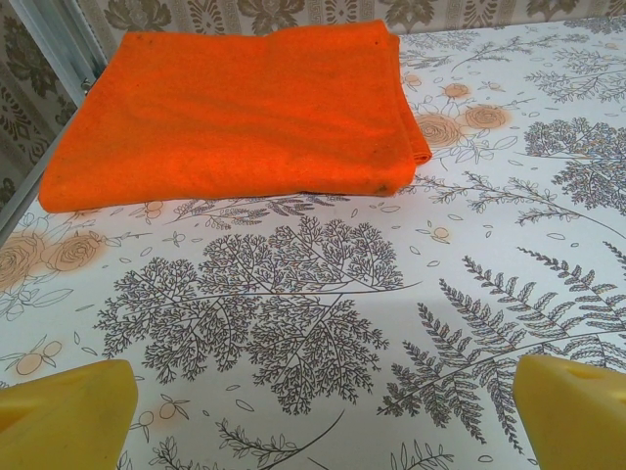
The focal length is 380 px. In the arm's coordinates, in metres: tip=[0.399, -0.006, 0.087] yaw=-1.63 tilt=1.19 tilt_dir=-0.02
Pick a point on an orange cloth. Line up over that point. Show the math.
Orange cloth: pixel (294, 110)
Where the gripper would land: (338, 448)
Gap right in the image ≈ -0.021 m
Gap up in the image ≈ 0.204 m
Image right, in the arm's axes = (cos(yaw), sin(yaw)) = (cos(-1.63), sin(-1.63)) = (-0.059, -0.998)
Image up, in the arm's axes = (-sin(yaw), cos(yaw)) = (0.998, -0.059)
Move = gap right × image right + gap up × image up = -0.021 × (-0.059, -0.998) + 0.204 × (0.998, -0.059) = (0.205, 0.009) m
Goal = tip + move = (0.399, -0.006) + (0.205, 0.009) = (0.604, 0.003) m
Distance to move = √(0.205² + 0.009²) = 0.205 m
Lined up before moving (within 0.02 m)? 0.205 ≥ 0.02, so no
